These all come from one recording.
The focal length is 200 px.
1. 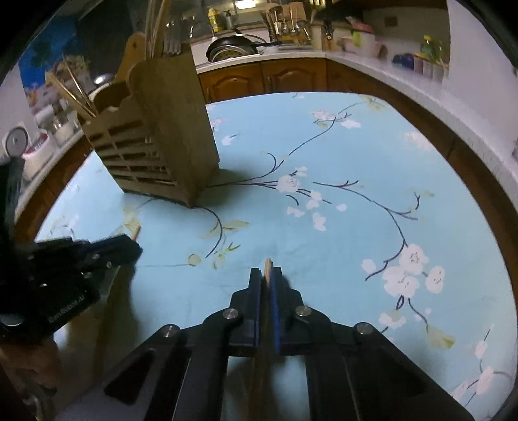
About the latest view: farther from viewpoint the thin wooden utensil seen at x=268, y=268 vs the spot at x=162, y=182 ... the spot at x=162, y=182
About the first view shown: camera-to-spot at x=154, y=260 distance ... 14 centimeters
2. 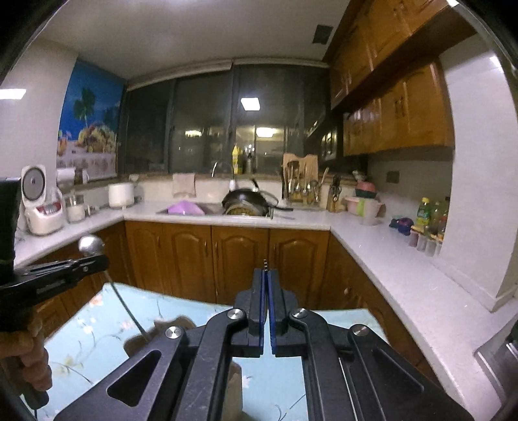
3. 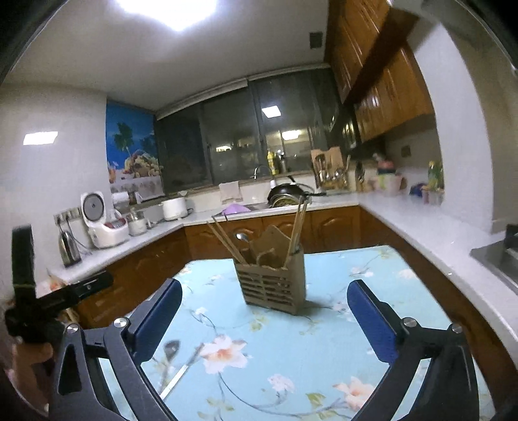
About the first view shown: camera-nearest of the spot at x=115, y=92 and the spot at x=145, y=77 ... the spot at x=145, y=77
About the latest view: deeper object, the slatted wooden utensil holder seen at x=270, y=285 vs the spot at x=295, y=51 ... the spot at x=295, y=51
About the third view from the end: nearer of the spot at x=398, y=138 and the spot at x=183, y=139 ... the spot at x=183, y=139
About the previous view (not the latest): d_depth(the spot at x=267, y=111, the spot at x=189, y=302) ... 108 centimeters
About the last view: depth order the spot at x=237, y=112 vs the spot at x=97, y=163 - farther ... the spot at x=237, y=112
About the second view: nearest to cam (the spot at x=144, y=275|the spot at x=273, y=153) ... the spot at x=144, y=275
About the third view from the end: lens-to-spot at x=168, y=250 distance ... 14 centimeters
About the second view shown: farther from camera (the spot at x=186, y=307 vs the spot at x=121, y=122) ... the spot at x=121, y=122
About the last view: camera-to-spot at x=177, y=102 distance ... 190 centimeters
